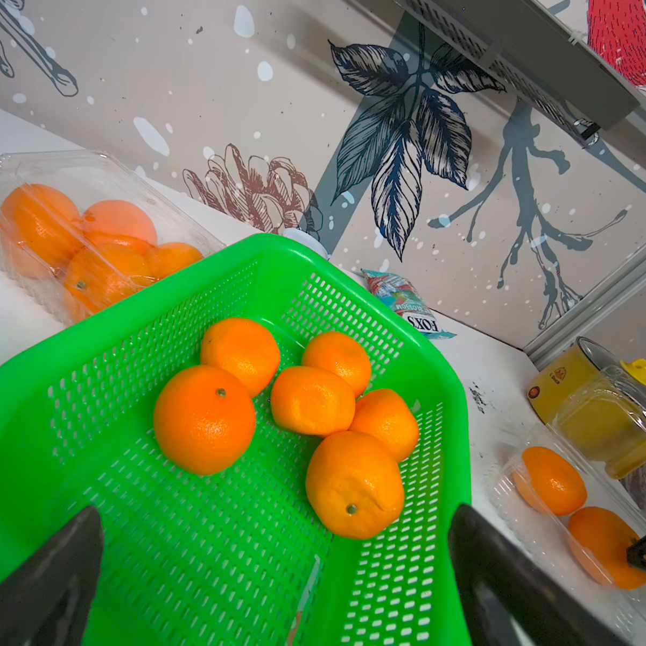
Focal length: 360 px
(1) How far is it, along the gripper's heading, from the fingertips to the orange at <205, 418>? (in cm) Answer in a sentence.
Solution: To be level with the orange at <205, 418>, the gripper must still advance 13.1 cm.
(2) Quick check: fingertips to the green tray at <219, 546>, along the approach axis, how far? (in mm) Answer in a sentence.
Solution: The remaining forward travel before the fingers are even with the green tray at <219, 546> is 96 mm.
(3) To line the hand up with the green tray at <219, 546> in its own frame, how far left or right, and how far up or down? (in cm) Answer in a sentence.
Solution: The alignment correction needed for the green tray at <219, 546> in the gripper's own frame is 3.7 cm left and 16.1 cm down.
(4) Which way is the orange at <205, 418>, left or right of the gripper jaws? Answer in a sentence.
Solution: Compared with the jaws, the orange at <205, 418> is off to the left.
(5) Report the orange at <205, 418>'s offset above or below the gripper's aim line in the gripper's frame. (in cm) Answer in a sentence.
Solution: In the gripper frame, the vertical correction needed to align with the orange at <205, 418> is 8.3 cm down.
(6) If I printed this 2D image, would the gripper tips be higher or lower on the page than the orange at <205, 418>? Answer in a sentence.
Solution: In the 2D image, the gripper tips appear lower than the orange at <205, 418>.
